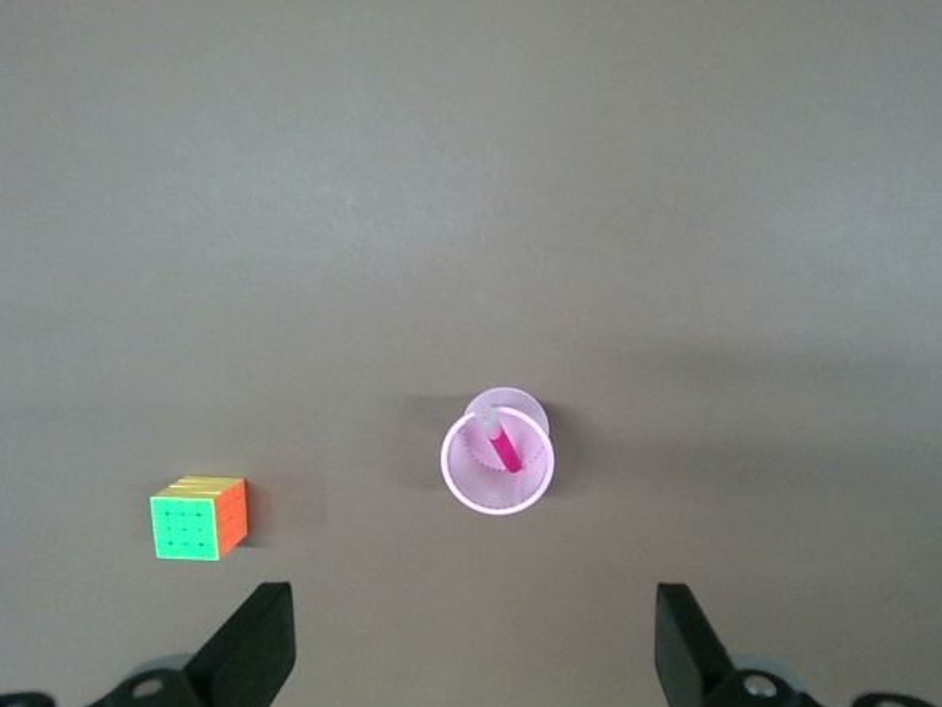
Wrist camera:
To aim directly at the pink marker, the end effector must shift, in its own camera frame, up.
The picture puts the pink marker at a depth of 18.8 in.
